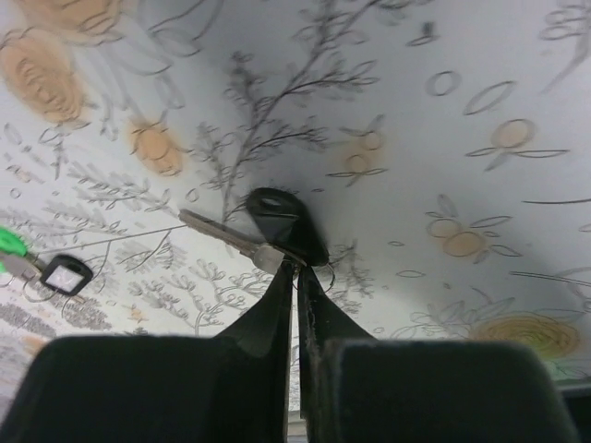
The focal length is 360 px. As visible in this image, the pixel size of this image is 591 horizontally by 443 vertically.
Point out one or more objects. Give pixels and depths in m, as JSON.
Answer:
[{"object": "green key", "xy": [9, 241], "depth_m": 0.191}, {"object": "black-headed key", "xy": [279, 220], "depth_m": 0.128}]

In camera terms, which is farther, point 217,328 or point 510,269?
point 217,328

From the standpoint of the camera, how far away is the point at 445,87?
0.085 m

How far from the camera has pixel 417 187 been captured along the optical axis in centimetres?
10.7

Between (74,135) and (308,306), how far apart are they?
0.332 feet

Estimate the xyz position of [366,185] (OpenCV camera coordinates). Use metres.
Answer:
(0.021, -0.012, 0.111)

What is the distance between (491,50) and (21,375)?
23.17 inches

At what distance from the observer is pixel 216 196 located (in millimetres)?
131

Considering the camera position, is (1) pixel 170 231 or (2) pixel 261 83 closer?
(2) pixel 261 83

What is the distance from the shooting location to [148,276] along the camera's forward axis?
187 millimetres

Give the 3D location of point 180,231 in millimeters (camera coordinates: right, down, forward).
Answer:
(-50, 2, 151)

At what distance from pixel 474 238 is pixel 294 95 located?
2.87 inches

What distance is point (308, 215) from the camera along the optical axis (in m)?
0.127

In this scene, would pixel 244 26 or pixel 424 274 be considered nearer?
pixel 244 26

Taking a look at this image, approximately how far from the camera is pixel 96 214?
0.157 meters

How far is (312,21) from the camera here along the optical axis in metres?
0.081

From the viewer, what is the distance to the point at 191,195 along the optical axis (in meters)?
0.133

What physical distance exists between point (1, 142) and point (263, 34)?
0.386 ft
